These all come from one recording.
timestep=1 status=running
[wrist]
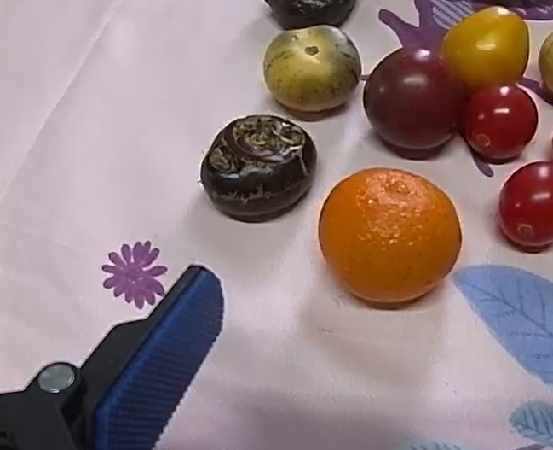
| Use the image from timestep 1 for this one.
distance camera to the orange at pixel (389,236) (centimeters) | 15.1 |
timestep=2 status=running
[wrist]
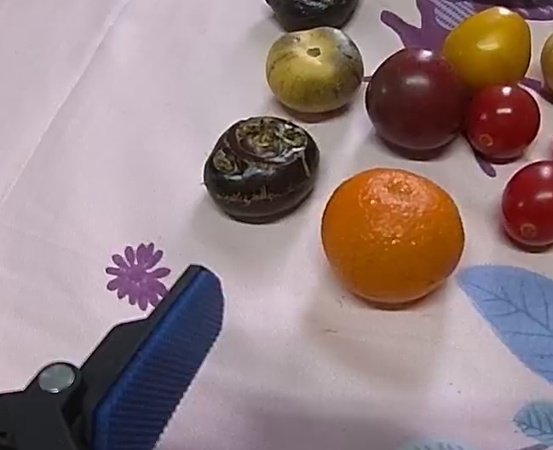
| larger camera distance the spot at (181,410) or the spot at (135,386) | spot at (181,410) |
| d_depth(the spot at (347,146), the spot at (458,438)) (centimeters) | 7.1 |
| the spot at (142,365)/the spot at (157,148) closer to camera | spot at (142,365) |
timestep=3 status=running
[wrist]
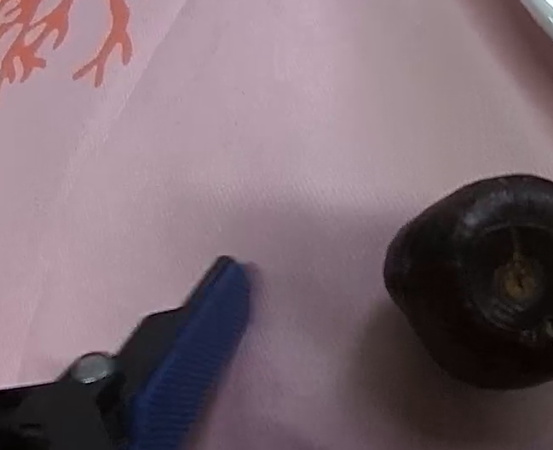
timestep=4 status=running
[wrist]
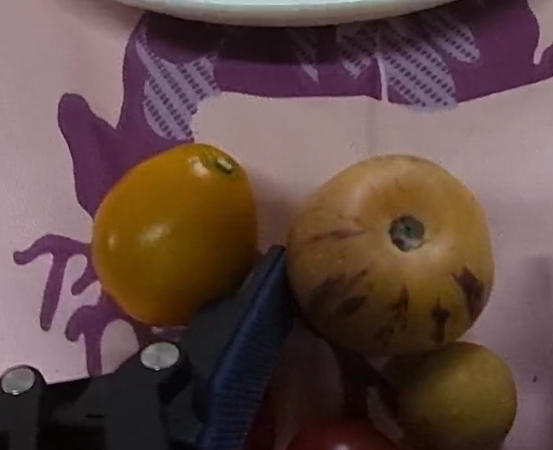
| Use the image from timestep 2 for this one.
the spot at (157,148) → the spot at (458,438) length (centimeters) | 16.3 |
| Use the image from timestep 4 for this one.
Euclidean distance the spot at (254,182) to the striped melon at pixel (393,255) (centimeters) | 5.3 |
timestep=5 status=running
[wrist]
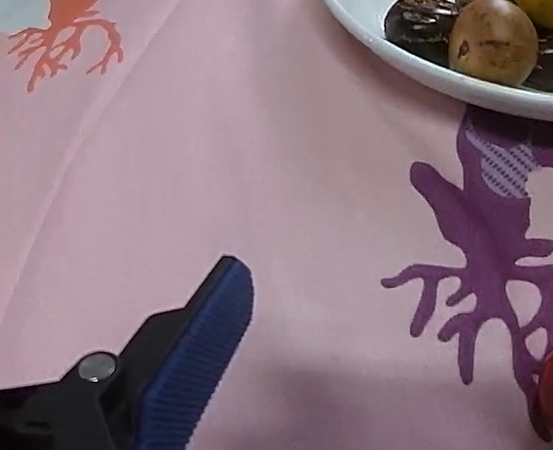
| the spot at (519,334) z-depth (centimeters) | 15.9 |
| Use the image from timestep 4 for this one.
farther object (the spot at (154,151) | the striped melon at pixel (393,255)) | spot at (154,151) |
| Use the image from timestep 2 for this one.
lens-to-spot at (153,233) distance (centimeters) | 19.9 |
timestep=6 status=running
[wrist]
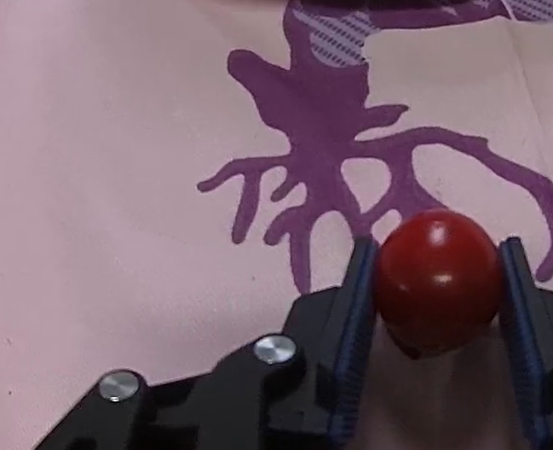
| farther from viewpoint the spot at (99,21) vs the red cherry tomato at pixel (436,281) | spot at (99,21) |
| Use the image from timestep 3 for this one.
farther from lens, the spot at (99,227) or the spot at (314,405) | spot at (99,227) |
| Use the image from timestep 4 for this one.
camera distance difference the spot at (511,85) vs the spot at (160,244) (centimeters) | 3.9 |
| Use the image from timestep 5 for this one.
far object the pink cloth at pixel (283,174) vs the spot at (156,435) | pink cloth at pixel (283,174) |
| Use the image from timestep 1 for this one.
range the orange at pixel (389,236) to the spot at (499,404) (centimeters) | 6.3 |
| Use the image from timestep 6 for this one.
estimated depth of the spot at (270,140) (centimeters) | 15.7 |
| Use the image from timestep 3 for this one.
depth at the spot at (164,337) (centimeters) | 9.5 |
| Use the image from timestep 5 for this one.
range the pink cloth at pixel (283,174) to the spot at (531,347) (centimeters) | 11.6 |
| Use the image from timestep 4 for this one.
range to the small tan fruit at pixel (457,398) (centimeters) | 10.2 |
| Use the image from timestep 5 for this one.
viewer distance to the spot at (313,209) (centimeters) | 20.2 |
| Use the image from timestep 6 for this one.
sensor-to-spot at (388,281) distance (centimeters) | 10.8 |
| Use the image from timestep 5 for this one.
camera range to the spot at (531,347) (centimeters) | 15.6 |
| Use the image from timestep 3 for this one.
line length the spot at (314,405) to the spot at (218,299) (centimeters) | 3.1 |
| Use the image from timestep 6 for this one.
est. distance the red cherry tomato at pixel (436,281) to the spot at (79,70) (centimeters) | 16.1 |
